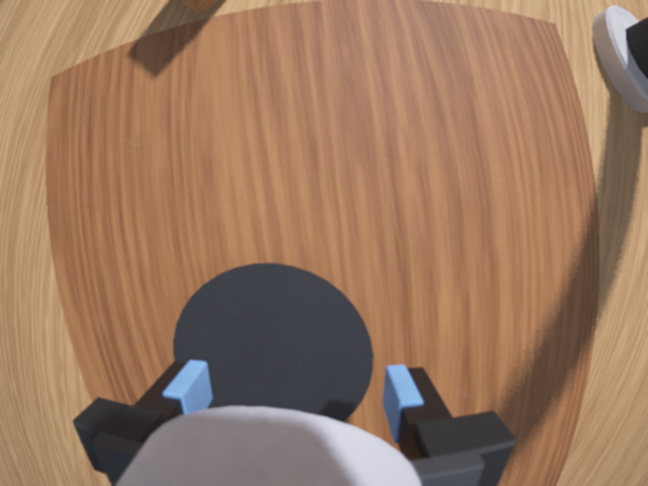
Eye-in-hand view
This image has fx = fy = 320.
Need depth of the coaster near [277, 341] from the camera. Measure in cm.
14.4 cm
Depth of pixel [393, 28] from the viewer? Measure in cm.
13.8 cm
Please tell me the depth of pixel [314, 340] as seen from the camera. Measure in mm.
144 mm
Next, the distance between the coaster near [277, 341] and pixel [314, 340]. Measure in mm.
17 mm
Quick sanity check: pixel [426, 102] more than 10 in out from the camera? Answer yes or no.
no
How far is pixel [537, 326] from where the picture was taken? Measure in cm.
15.4 cm
